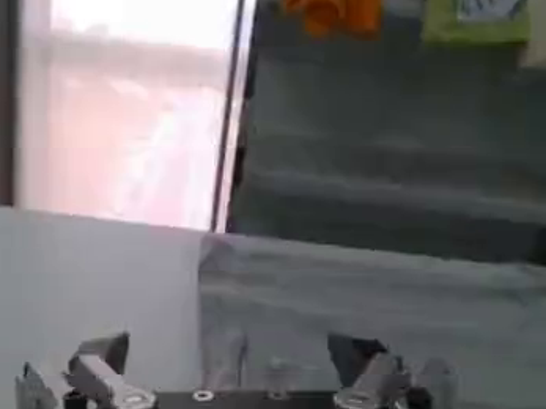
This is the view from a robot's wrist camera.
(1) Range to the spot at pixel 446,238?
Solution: Approximately 1.53 m.
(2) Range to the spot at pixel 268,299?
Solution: Approximately 0.41 m.
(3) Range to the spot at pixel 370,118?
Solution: Approximately 1.44 m.
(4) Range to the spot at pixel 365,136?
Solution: Approximately 1.46 m.
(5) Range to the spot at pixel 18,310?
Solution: Approximately 0.33 m.
